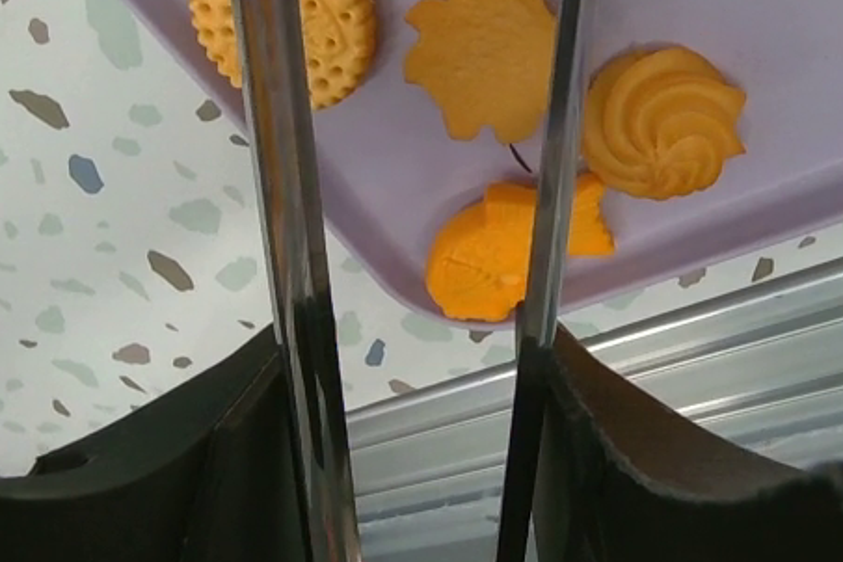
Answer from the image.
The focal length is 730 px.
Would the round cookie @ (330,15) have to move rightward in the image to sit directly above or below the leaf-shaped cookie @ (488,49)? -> yes
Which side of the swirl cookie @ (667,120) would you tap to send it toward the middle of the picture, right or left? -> right
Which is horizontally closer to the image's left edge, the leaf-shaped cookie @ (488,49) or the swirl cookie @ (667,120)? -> the leaf-shaped cookie
